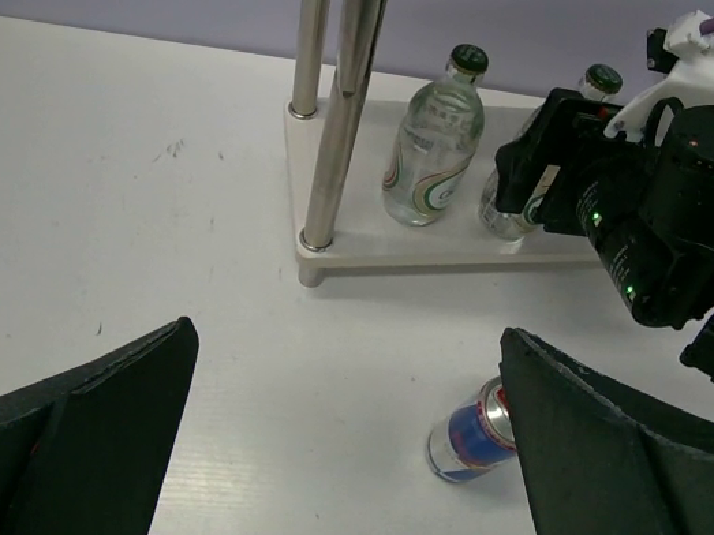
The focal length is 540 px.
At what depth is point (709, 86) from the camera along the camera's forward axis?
1.008 feet

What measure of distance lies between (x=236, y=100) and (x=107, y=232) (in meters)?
0.222

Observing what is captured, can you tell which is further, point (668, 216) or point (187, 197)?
point (187, 197)

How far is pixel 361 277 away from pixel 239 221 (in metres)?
0.135

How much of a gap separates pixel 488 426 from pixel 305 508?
0.562 ft

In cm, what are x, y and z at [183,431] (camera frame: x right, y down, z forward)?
(-14.0, 13.3, 43.2)

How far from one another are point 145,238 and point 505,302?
364 mm

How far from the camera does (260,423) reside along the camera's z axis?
44.5 cm

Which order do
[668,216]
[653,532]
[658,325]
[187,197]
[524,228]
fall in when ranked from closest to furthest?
[653,532]
[668,216]
[658,325]
[524,228]
[187,197]

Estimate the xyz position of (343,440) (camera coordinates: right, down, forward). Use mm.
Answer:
(-11, 146, 449)

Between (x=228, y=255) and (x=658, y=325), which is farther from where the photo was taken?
(x=228, y=255)

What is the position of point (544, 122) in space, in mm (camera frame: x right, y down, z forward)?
(127, -99, 361)

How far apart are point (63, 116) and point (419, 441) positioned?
49.6 centimetres

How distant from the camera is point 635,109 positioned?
33.4 cm

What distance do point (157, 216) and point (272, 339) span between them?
6.80 inches

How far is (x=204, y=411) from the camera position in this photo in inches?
17.43

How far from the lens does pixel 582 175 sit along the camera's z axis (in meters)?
0.364

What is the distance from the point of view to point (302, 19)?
1.513 feet

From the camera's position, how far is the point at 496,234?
508mm

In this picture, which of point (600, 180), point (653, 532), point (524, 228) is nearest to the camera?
point (653, 532)

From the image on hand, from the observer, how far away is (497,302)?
546mm

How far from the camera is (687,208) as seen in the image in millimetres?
259

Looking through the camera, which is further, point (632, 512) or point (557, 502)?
point (557, 502)
